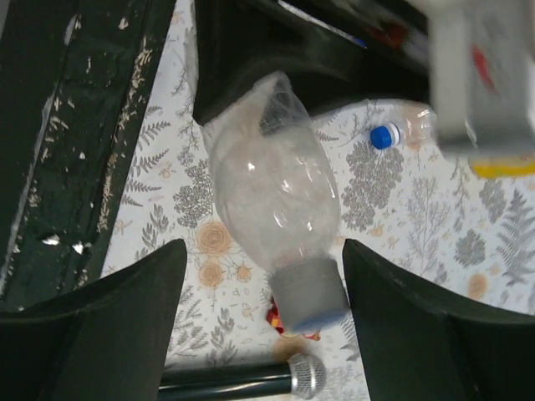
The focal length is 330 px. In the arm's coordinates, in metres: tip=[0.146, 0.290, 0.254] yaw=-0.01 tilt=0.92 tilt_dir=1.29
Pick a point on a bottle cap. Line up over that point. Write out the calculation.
Bottle cap: at (309, 291)
Spot straight below the gripper: (264, 246)
Offset right in the picture ~ 0.009 m
Offset up in the picture ~ -0.014 m
Picture right, in the arm's axes = (cos(yaw), sin(yaw)) = (cos(-0.01), sin(-0.01)) = (1.000, -0.010)
Picture up, in the arm's axes = (-sin(yaw), cos(yaw)) = (0.010, 1.000)
Move = offset right * picture right + offset up * picture up = 0.009 * (1.000, -0.010) + (-0.014) * (0.010, 1.000) = (0.009, -0.014) m
Target = tip + move = (0.146, 0.290) + (0.009, -0.014) = (0.155, 0.276) m
Distance to move = sqrt(0.009**2 + (-0.014)**2) = 0.017 m
Lined up before moving (within 0.02 m)? 0.017 < 0.02, so yes
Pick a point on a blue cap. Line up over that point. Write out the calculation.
Blue cap: at (381, 138)
Spot straight below the gripper: (264, 246)
Offset right in the picture ~ 0.224 m
Offset up in the picture ~ 0.103 m
Picture right, in the arm's axes = (cos(yaw), sin(yaw)) = (cos(-0.01), sin(-0.01)) = (1.000, -0.010)
Picture up, in the arm's axes = (-sin(yaw), cos(yaw)) = (0.010, 1.000)
Move = offset right * picture right + offset up * picture up = 0.224 * (1.000, -0.010) + 0.103 * (0.010, 1.000) = (0.225, 0.101) m
Target = tip + move = (0.146, 0.290) + (0.225, 0.101) = (0.371, 0.391) m
Distance to move = sqrt(0.225**2 + 0.101**2) = 0.247 m
Lined up before moving (within 0.02 m)? 0.247 >= 0.02, so no
